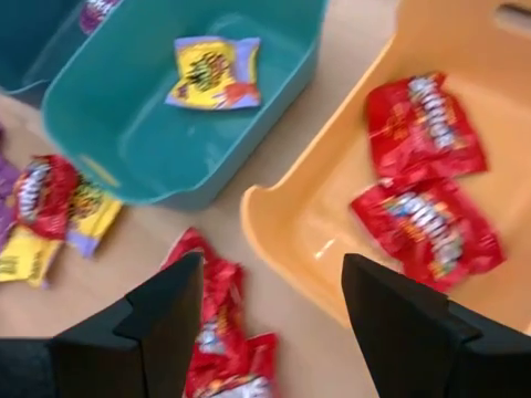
- In the image from the wrist camera, what shift lines the gripper up on the crinkly red candy packet seen at (220, 354)?
A. right: 0.023 m; up: 0.126 m
B. left: 0.023 m; down: 0.126 m
C. right: 0.023 m; down: 0.126 m
D. left: 0.023 m; up: 0.126 m
- B. left: 0.023 m; down: 0.126 m
- In the image from the wrist camera, what shift lines the gripper up on the orange bin seen at (518, 70)?
A. left: 0.168 m; up: 0.055 m
B. right: 0.168 m; up: 0.055 m
C. right: 0.168 m; down: 0.055 m
D. left: 0.168 m; down: 0.055 m
- B. right: 0.168 m; up: 0.055 m
- whats the distance gripper tips -> the teal bin seen at (162, 153)
A. 0.052 m
B. 0.229 m
C. 0.109 m
D. 0.025 m
- B. 0.229 m
- Question for the scene: gripper goes 0.2 m ahead in its facing direction — is the crinkly red candy packet seen at (220, 354) still beyond it?
A. Yes
B. No
- B. No
